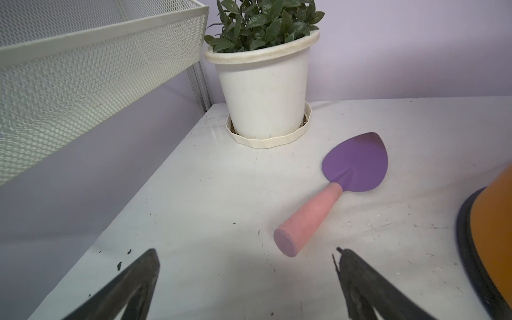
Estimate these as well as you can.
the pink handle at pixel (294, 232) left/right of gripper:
right
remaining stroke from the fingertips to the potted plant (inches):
6.7
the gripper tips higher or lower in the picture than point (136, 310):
higher
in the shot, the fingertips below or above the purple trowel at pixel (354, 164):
below
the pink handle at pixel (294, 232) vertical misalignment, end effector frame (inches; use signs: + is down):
1.4
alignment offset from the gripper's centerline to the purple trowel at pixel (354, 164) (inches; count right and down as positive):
5.3, 1.1
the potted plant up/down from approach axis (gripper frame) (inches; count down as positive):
-3.8
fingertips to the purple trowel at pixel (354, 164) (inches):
7.9
